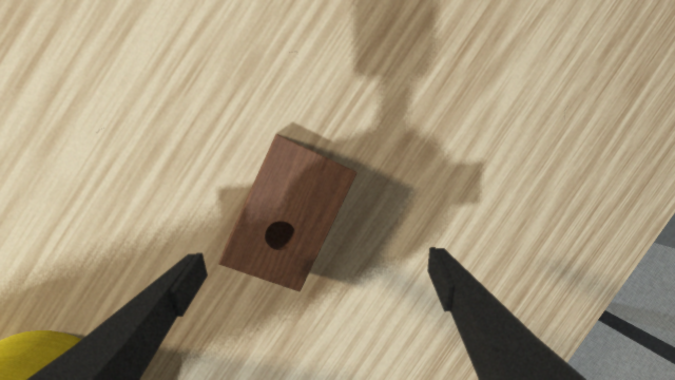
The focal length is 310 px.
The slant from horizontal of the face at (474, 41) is 0 degrees.
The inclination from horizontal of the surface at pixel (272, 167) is 0 degrees.
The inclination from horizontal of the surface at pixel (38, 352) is 81 degrees.
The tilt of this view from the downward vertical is 16 degrees.
